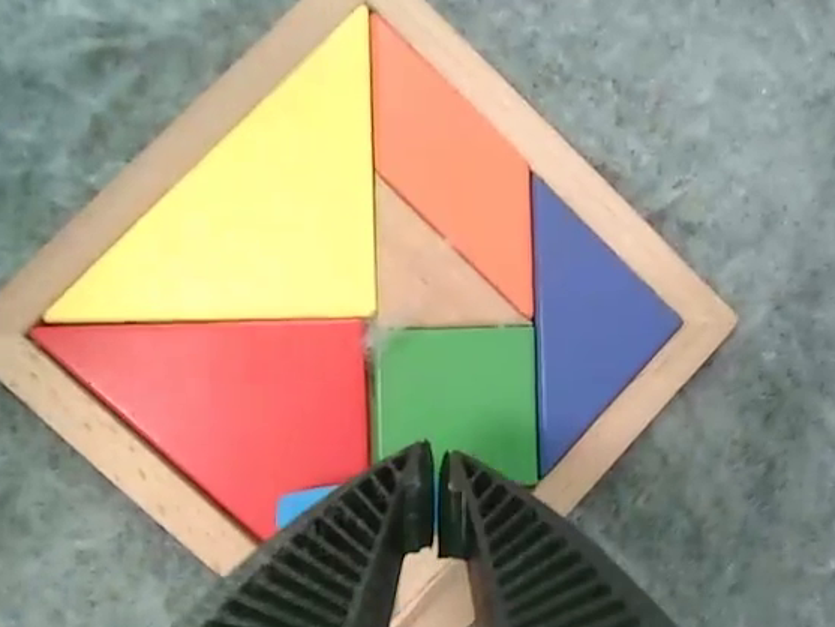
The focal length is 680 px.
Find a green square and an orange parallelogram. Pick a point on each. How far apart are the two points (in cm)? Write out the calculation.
Green square: at (454, 393), depth ≈ 15.9 cm
Orange parallelogram: at (451, 156), depth ≈ 16.3 cm
Offset in the image plane ≈ 5.7 cm
Depth offset = 16.3 − 15.9 = 0.4 cm
Straight-line distance = √(offset in the image plane² + depth offset²) = √(5.7² + 0.4²) = 5.7 cm
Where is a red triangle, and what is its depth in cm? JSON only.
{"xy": [218, 407], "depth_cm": 15.6}
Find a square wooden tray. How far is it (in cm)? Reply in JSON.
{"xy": [694, 323], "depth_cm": 16.7}
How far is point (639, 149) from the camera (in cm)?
17.2
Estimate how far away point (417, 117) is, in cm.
16.3
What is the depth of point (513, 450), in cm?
16.0
